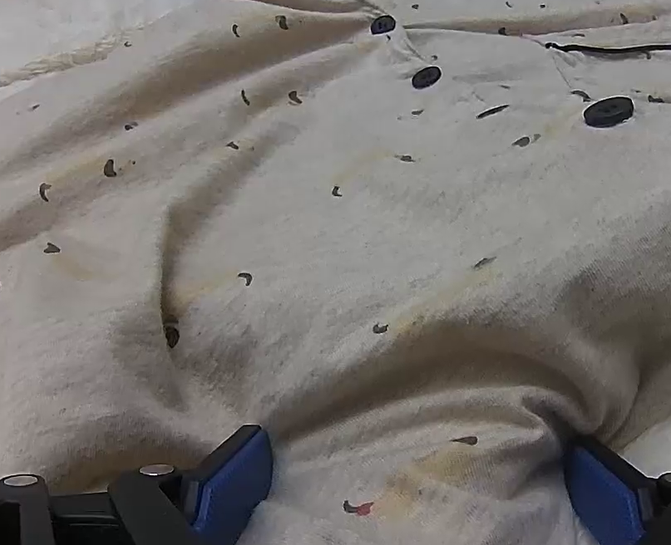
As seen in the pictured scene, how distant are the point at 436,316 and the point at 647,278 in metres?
0.046

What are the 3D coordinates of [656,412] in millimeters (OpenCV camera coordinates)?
(73, 32, 127)

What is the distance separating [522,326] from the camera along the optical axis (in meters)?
0.116

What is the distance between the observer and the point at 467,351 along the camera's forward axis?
11.9 centimetres

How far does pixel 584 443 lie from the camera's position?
4.49 inches

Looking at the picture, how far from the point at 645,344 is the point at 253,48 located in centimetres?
21.1

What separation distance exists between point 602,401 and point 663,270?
3.2 cm

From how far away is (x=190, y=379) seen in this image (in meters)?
0.137

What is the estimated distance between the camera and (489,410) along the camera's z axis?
0.378ft

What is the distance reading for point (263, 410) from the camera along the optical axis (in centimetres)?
12.8

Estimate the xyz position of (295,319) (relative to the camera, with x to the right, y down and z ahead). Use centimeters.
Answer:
(-0.9, 1.0, 13.8)

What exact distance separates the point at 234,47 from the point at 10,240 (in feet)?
0.416

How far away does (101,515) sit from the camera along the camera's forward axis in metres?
0.086

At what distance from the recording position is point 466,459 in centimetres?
11.0

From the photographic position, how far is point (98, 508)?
88mm

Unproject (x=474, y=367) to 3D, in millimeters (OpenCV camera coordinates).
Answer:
(27, 19, 120)
